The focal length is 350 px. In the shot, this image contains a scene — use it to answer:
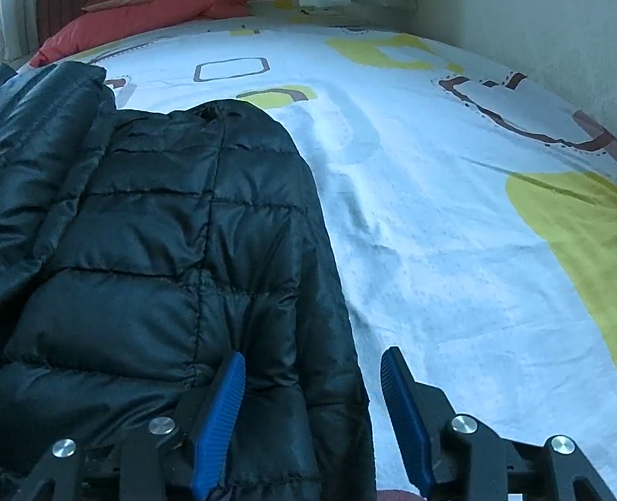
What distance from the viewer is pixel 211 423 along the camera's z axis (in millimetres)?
70

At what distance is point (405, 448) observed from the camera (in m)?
0.07

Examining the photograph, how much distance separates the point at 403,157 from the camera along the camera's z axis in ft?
0.81

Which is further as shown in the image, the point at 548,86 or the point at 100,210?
the point at 548,86

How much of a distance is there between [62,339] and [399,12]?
1010mm

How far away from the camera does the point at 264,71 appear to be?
419mm

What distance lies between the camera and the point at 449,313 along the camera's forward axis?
0.500ft

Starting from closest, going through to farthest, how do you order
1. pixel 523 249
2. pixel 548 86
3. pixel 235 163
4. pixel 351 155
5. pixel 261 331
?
pixel 261 331
pixel 235 163
pixel 523 249
pixel 351 155
pixel 548 86

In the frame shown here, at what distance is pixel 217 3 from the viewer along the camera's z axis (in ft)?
3.27

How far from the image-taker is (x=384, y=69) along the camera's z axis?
43.7 cm

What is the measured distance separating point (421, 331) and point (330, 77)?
35.2cm

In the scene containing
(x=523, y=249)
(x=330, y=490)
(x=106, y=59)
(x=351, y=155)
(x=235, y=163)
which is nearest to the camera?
(x=330, y=490)

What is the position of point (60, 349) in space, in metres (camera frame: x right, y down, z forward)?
(-0.086, 0.032, 0.094)

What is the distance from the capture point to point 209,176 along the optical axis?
14.4 cm

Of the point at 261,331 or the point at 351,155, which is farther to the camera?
the point at 351,155

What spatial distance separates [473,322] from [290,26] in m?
0.87

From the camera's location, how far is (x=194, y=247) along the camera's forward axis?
127mm

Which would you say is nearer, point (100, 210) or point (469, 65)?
point (100, 210)

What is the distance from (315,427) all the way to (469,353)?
8.1 centimetres

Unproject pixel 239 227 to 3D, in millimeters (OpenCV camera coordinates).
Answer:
(-27, -9, 134)

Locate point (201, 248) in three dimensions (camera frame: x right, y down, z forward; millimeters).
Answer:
(-40, -1, 127)

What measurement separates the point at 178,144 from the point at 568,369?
0.22m

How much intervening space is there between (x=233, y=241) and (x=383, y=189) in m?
0.12
